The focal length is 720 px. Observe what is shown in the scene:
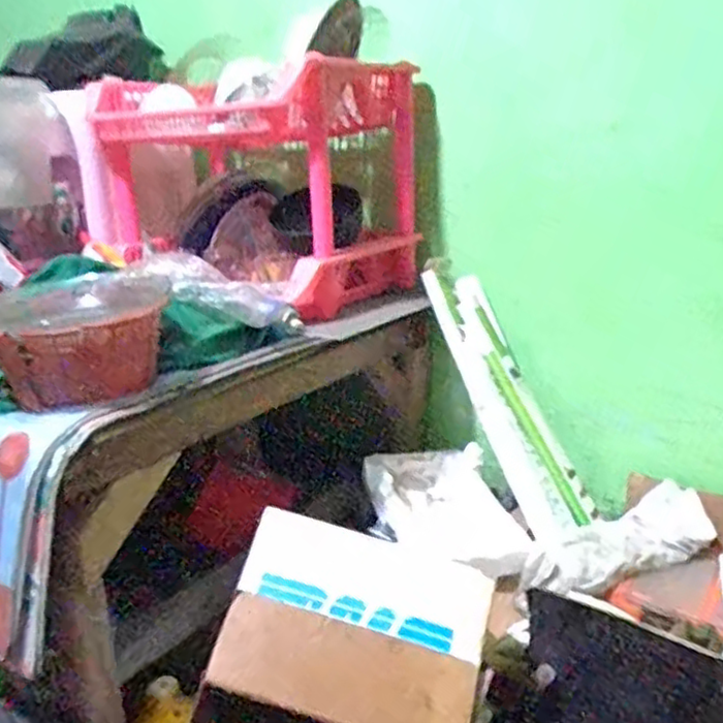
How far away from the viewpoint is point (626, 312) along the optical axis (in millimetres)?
1078

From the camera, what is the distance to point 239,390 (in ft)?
2.88

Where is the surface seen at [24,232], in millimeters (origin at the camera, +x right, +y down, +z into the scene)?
(-610, -232, 1294)

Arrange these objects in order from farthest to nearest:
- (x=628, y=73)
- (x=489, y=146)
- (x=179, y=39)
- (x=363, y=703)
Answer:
(x=179, y=39) > (x=489, y=146) > (x=628, y=73) > (x=363, y=703)

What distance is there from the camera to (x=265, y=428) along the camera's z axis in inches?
36.99

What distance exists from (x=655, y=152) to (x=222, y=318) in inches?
25.99

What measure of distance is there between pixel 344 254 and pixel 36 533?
55.5 cm

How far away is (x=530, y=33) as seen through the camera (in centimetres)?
106.2

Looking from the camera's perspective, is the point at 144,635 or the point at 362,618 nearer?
the point at 362,618

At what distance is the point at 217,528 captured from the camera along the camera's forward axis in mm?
931

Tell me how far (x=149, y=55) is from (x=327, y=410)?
2.640 feet

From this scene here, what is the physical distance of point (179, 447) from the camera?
2.641 ft

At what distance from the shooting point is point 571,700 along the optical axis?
0.84 metres

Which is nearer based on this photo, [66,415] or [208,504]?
[66,415]

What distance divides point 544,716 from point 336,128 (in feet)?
2.79

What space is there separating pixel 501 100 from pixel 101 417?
30.00 inches

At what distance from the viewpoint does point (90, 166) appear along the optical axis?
44.75 inches

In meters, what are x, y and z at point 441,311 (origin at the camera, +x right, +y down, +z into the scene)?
(0.124, -0.078, 1.110)

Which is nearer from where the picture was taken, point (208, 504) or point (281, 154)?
point (208, 504)

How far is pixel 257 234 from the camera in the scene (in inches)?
45.33

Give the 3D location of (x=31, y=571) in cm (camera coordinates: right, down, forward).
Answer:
(-32.0, 20.4, 69.5)

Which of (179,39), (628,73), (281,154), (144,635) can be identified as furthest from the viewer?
(179,39)

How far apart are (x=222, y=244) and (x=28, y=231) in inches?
16.31
